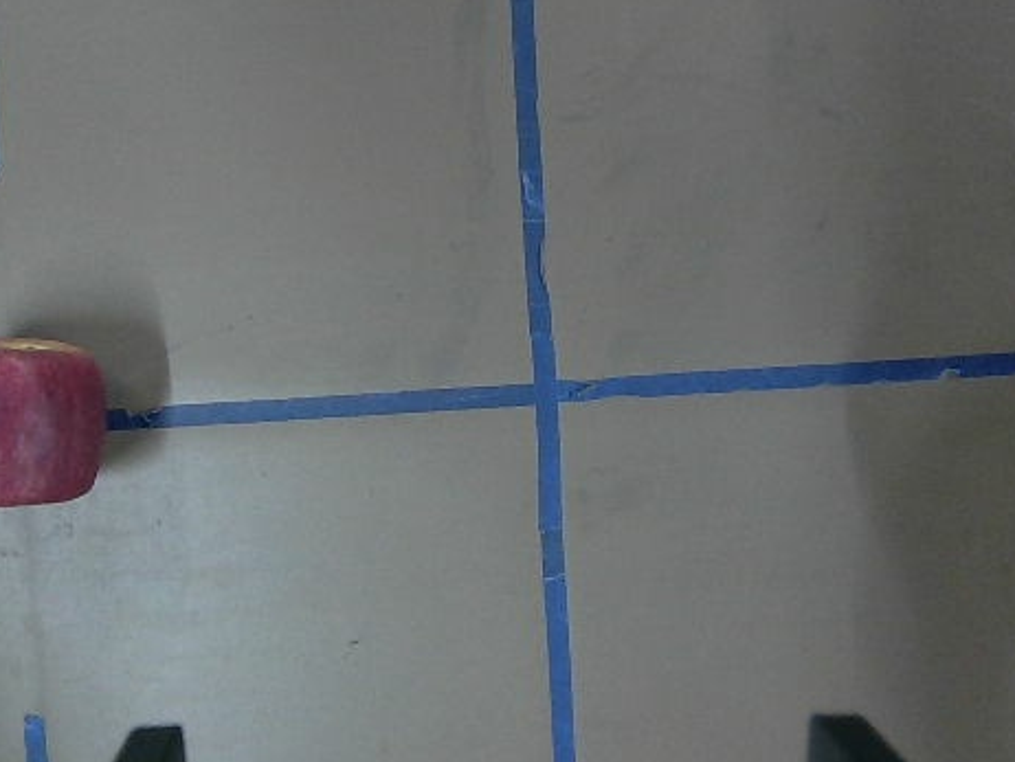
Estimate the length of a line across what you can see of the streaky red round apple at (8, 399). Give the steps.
Real size ≈ 6.8 cm
Opposite edges: (8, 339), (8, 506)
Size in the image = 506 - 339 = 167 px
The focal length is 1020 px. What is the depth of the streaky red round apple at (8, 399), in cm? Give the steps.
Distance from the camera = focal length * real size / size in the image = 1020 * 6.8 / 167 = 41.5 cm
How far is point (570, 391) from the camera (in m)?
0.454
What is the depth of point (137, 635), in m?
0.470
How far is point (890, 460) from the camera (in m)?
0.450
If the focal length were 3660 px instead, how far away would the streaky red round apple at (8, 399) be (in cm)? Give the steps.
Distance from the camera = focal length * real size / size in the image = 3660 * 6.8 / 167 = 149.0 cm
